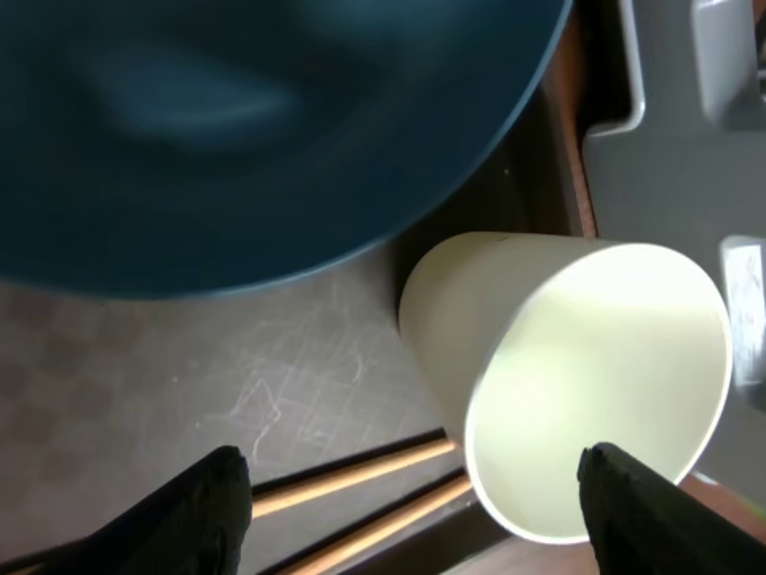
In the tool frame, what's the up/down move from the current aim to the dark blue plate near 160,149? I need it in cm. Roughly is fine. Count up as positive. 4
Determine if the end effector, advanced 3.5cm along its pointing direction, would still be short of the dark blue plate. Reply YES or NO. YES.
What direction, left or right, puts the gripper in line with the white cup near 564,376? right
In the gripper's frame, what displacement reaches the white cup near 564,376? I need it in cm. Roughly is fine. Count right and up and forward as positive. 5, -3, 7
